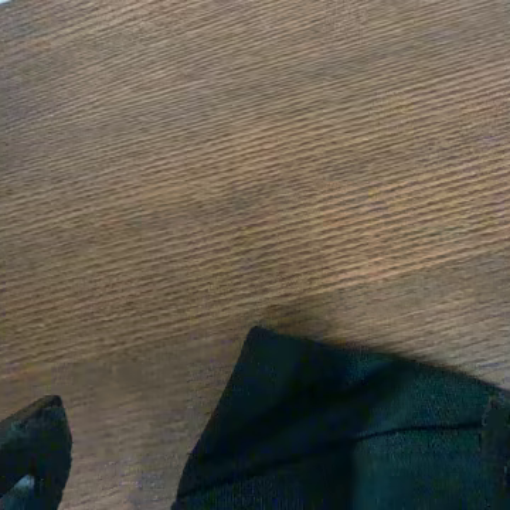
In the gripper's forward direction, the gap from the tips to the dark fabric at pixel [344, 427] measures 3 cm.
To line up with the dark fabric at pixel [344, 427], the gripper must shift right.
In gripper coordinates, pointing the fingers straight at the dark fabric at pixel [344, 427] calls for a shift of 2 cm to the right and 4 cm down.
